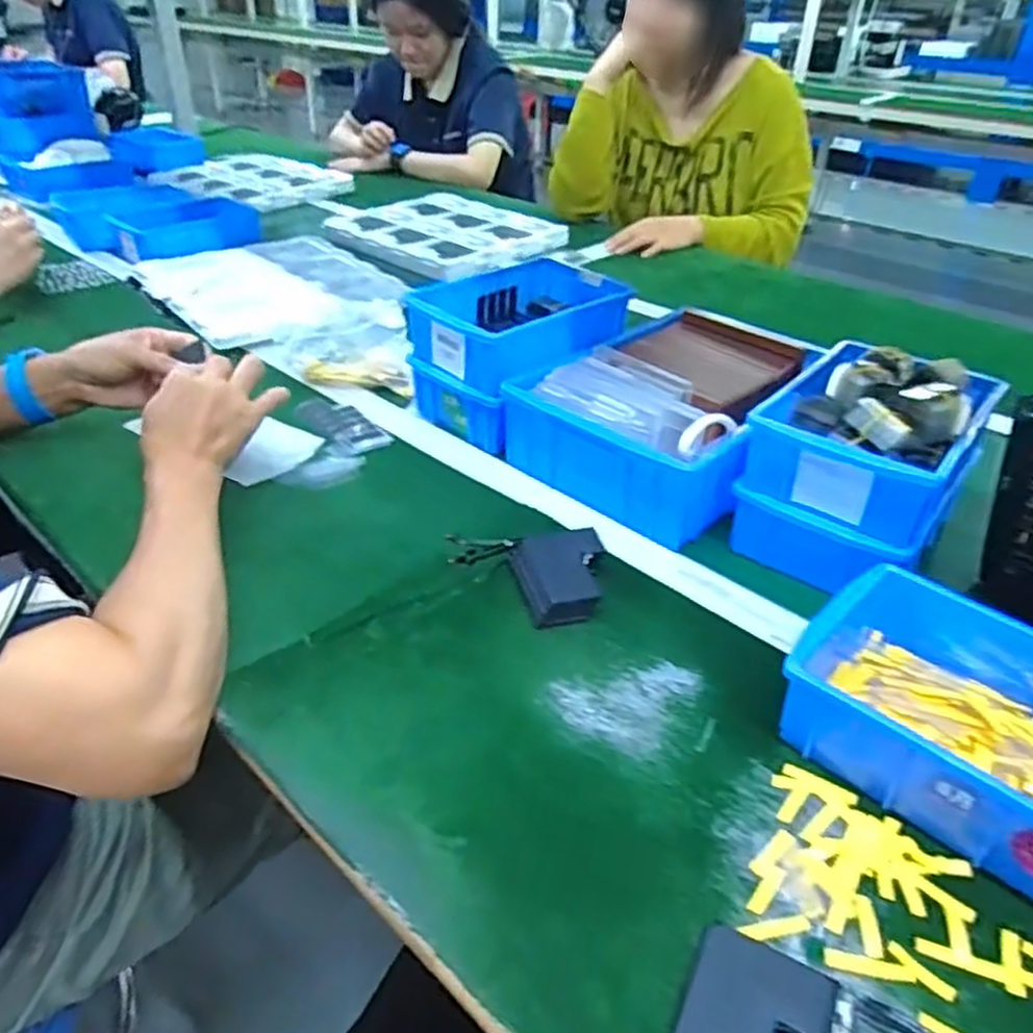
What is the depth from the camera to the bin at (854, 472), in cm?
58.5
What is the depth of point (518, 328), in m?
0.750
